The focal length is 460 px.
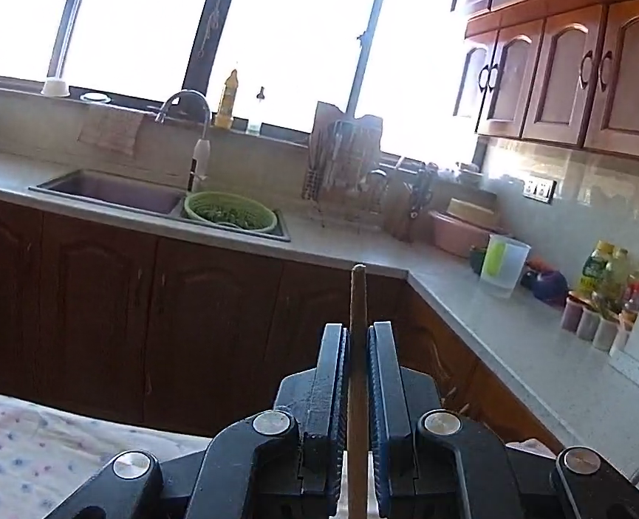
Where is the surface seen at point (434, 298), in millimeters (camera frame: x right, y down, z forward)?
(289, 101, 1125)

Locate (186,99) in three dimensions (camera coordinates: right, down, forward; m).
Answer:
(-0.532, -0.619, 1.666)

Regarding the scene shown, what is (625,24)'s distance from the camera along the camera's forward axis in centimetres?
83.9

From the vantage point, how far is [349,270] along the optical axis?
1.301 m

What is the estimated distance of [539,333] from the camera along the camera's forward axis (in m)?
1.004

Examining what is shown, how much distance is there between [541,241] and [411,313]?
2.156ft

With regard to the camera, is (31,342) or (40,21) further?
(40,21)

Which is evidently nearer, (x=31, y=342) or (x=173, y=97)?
(x=31, y=342)

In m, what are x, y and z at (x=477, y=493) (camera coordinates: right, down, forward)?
(0.024, 0.038, 0.062)

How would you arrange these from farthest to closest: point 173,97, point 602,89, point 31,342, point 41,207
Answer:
point 173,97 > point 31,342 > point 41,207 > point 602,89

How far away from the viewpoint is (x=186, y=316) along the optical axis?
1.271 meters

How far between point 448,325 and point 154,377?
88.5cm

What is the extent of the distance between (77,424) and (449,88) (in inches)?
72.37

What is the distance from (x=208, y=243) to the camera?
3.990 feet

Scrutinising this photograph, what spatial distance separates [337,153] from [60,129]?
1.102 m

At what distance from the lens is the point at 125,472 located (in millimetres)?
67

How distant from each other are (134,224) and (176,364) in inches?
17.21

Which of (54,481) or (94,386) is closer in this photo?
(54,481)

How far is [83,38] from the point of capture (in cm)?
162.8

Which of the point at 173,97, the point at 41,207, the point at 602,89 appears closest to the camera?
the point at 602,89

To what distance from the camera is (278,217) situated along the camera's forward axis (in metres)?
1.546

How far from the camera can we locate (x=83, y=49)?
1640 mm

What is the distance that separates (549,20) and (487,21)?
13.89 inches
